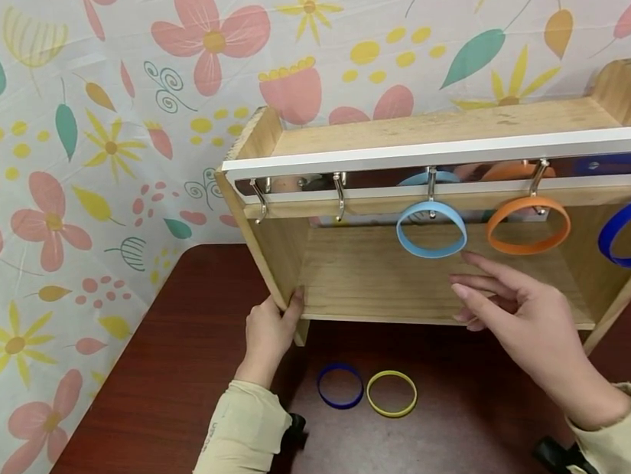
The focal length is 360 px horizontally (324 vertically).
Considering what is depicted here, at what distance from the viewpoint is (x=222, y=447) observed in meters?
0.388

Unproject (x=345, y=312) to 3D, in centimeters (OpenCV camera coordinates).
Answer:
(4.1, 11.6, 50.4)

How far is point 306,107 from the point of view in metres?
0.508

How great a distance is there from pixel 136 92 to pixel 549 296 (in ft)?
1.985

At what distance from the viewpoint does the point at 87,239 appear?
578 mm

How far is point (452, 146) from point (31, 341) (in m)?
0.559

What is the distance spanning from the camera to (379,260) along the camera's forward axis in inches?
22.42

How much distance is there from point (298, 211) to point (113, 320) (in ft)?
1.541

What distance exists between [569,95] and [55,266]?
0.728 meters

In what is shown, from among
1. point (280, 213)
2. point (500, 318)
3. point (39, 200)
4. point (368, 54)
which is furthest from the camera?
point (39, 200)

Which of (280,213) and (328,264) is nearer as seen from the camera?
(280,213)

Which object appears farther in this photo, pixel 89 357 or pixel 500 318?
pixel 89 357

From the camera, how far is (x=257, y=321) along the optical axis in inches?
19.64

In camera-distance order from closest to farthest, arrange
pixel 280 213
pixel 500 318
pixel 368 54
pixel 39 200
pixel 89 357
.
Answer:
pixel 500 318
pixel 280 213
pixel 368 54
pixel 39 200
pixel 89 357

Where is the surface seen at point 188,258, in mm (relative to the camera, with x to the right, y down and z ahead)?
(-317, 60, 889)

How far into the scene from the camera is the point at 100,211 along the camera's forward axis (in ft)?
2.009

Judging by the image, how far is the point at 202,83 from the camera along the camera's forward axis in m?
0.494

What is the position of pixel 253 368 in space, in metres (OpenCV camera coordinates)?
(-0.077, 0.180, 0.448)

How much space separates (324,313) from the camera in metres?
0.510

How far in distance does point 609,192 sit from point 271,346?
0.390 meters

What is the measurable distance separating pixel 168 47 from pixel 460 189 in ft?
1.357

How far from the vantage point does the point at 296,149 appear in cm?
45.3
